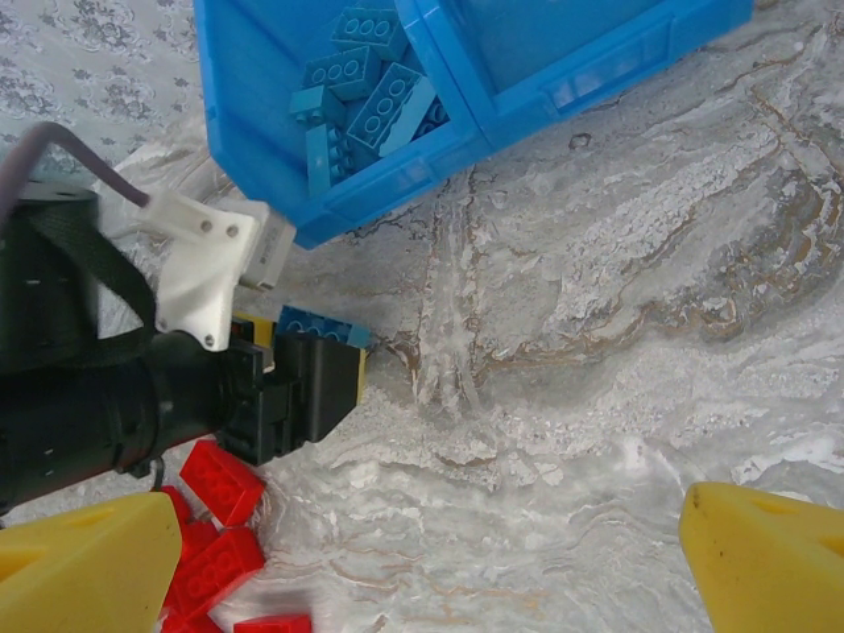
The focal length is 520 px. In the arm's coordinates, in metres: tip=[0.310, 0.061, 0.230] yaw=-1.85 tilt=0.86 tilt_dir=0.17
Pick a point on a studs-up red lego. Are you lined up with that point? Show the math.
Studs-up red lego: pixel (220, 480)
Where the gripper would land if lowered vertically: (613, 487)
Gap right in the picture ≈ -0.266 m
Gap up in the picture ≈ 0.009 m
Picture right, in the arm's axes = (cos(yaw), sin(yaw)) = (cos(-1.85), sin(-1.85)) = (-0.276, -0.961)
Picture up, in the arm's axes = (-sin(yaw), cos(yaw)) = (0.961, -0.276)
Move = gap right × picture right + gap up × picture up = -0.266 × (-0.276, -0.961) + 0.009 × (0.961, -0.276) = (0.082, 0.253) m
Goal = tip + move = (0.310, 0.061) + (0.082, 0.253) = (0.392, 0.314) m
Length of the move = √(0.082² + 0.253²) = 0.266 m
Lined up (within 0.02 m)? 0.266 ≥ 0.02, so no
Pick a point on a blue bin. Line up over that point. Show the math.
Blue bin: pixel (514, 66)
Where the gripper would land if lowered vertically: (613, 487)
Gap right in the picture ≈ -0.028 m
Gap up in the picture ≈ 0.282 m
Picture right, in the arm's axes = (cos(yaw), sin(yaw)) = (cos(-1.85), sin(-1.85)) = (-0.276, -0.961)
Picture up, in the arm's axes = (-sin(yaw), cos(yaw)) = (0.961, -0.276)
Move = gap right × picture right + gap up × picture up = -0.028 × (-0.276, -0.961) + 0.282 × (0.961, -0.276) = (0.279, -0.051) m
Goal = tip + move = (0.310, 0.061) + (0.279, -0.051) = (0.589, 0.010) m
Length of the move = √(0.279² + (-0.051)²) = 0.284 m
Lined up before the move (within 0.02 m)? 0.284 ≥ 0.02, so no
